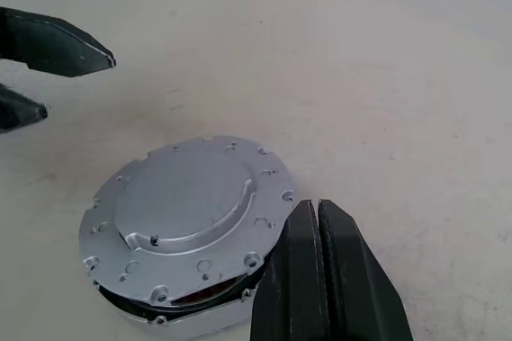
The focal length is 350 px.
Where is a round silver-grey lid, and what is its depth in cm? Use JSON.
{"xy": [189, 218], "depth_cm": 12.5}
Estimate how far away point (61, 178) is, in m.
0.227
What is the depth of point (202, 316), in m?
0.123
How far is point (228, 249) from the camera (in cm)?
11.9
